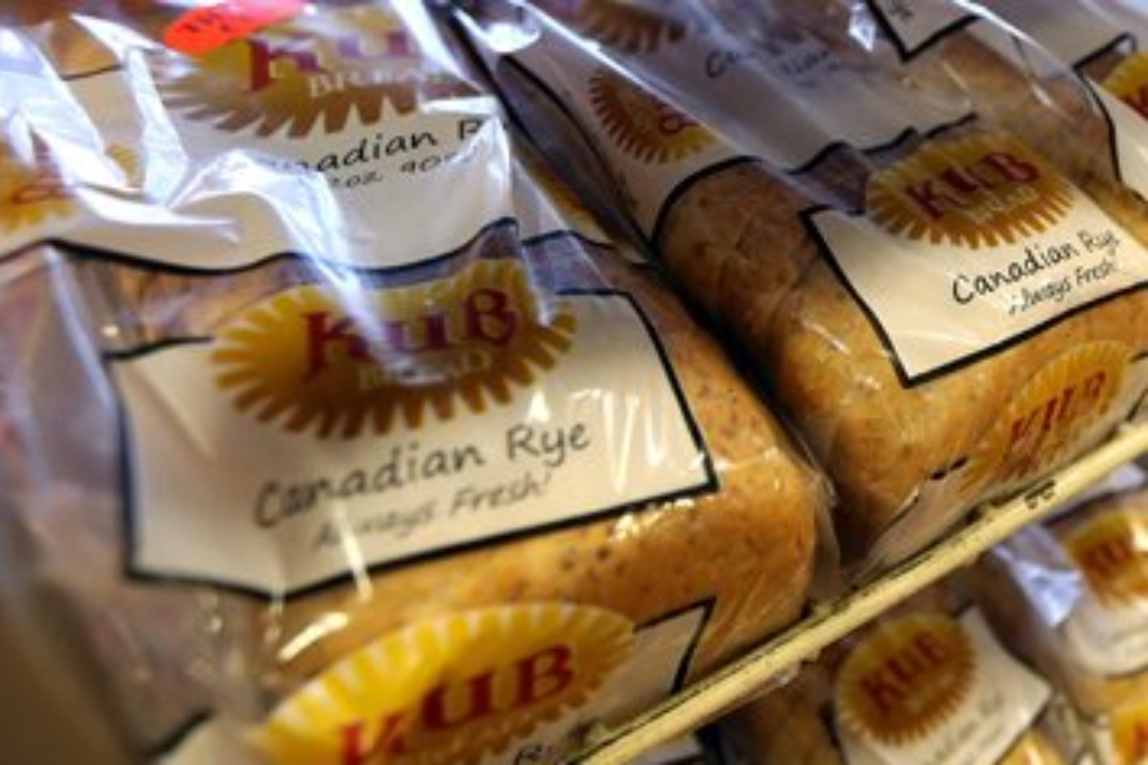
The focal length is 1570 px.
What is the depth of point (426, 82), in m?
0.34
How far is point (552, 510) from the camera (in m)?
0.27
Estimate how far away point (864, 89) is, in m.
0.38
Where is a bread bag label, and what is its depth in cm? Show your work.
Position in the image: (397, 429)
Edges: (131, 468), (676, 390)
Size in pixels = √((676 − 131)² + (468 − 390)²) = 551 px
Physical size ≈ 9.5 cm
Distance from the camera = focal length × physical size ÷ size in pixels = 1570 × 9.5 ÷ 551 = 27.1 cm
